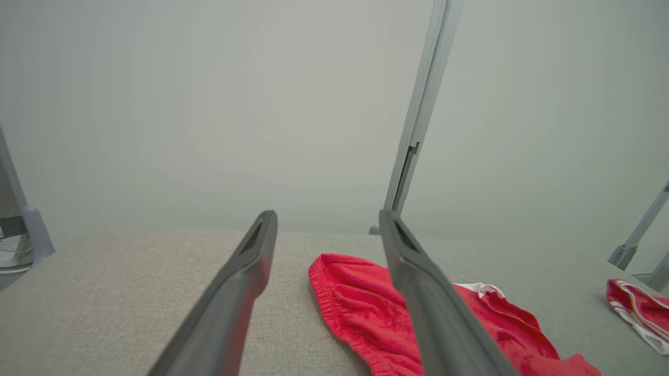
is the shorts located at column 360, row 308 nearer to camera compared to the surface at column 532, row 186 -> yes
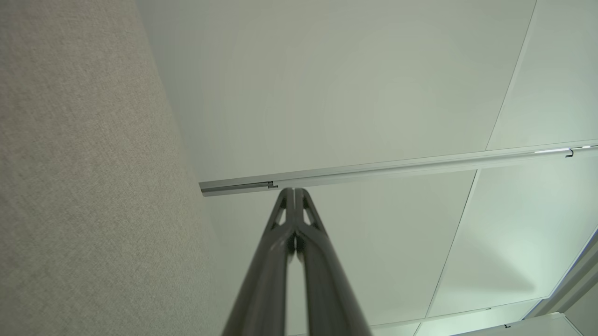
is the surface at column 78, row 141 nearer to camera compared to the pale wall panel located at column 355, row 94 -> yes
